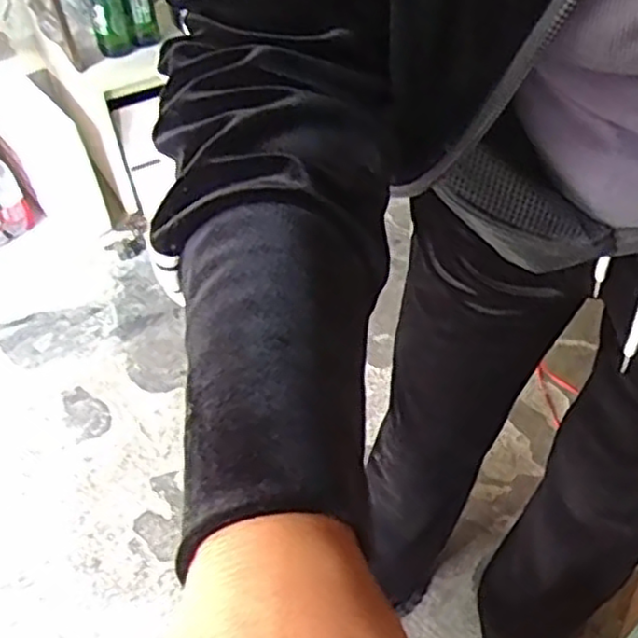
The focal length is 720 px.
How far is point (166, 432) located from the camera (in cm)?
130.5

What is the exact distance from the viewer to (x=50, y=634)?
3.613 feet

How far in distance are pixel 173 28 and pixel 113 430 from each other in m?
0.776

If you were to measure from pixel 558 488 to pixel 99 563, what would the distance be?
2.416 ft

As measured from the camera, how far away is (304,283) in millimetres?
223

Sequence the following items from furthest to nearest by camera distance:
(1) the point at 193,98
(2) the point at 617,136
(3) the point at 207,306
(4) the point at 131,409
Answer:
(4) the point at 131,409 > (2) the point at 617,136 > (1) the point at 193,98 > (3) the point at 207,306

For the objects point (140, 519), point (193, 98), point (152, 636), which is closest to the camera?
point (193, 98)

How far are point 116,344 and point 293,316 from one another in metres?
1.306

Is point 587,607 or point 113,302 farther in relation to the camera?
point 113,302

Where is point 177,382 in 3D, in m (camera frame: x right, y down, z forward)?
(-0.262, 0.119, 1.376)

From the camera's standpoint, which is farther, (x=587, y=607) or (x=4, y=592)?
(x=4, y=592)

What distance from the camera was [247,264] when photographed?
224 mm

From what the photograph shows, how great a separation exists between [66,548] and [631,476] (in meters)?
0.895

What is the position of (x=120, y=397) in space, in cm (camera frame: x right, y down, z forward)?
(-36.7, 14.7, 138.1)

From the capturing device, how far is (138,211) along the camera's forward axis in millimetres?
1649

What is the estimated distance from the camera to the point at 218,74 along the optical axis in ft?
0.888

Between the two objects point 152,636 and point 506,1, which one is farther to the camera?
point 152,636

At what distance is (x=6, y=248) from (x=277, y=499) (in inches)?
64.69

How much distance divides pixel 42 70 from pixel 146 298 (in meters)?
0.678

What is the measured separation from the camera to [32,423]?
1.347 m

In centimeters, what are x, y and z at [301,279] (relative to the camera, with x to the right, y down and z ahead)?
(-0.5, -1.2, 22.3)

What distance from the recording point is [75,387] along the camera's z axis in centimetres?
139.9

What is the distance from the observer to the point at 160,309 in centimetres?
149.9
